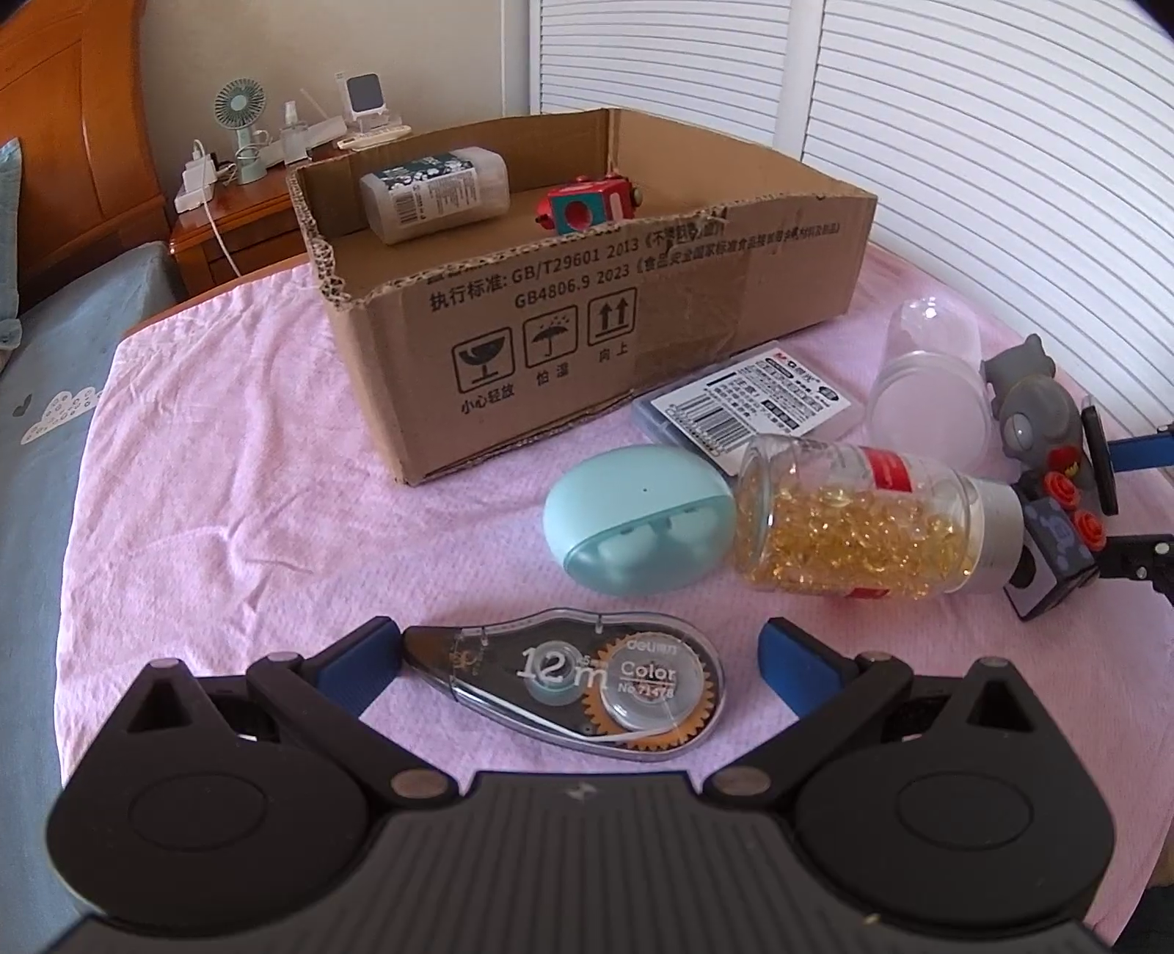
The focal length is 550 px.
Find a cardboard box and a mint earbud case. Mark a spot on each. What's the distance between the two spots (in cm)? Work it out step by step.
Cardboard box: pixel (587, 323), depth ≈ 17.8 cm
Mint earbud case: pixel (638, 522), depth ≈ 15.4 cm
Offset in the image plane ≈ 6.7 cm
Depth offset = 17.8 - 15.4 = 2.4 cm
Total distance = √(offset in the image plane² + depth offset²) = √(6.7² + 2.4²) = 7.1 cm
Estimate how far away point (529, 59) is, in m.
0.970
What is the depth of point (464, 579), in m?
0.164
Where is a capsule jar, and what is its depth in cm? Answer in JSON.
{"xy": [866, 514], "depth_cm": 13.2}
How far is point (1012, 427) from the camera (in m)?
0.172
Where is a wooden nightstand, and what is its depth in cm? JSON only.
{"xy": [226, 224], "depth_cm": 60.7}
